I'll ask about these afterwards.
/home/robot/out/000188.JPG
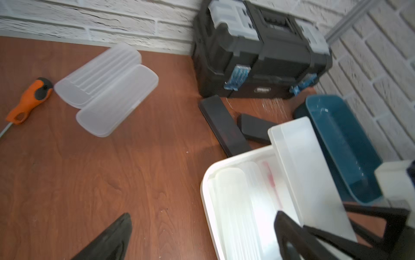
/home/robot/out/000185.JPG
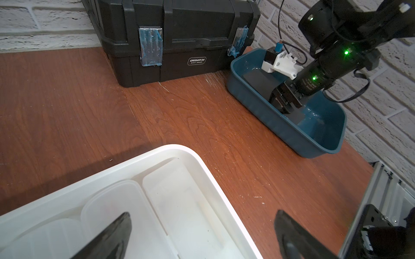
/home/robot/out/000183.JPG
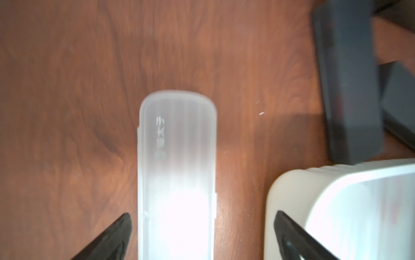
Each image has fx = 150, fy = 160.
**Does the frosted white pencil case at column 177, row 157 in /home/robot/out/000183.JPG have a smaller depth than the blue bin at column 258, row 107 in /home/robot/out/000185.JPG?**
Yes.

